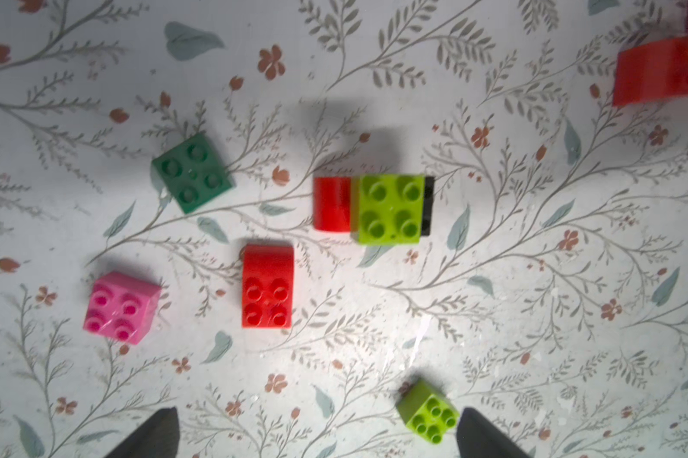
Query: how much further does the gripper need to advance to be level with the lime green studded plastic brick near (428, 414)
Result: ~8.1 cm.
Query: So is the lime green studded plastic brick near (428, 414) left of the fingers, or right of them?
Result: Right.
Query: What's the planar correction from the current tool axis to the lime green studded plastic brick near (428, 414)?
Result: Right by 8.5 cm, then down by 10.7 cm.
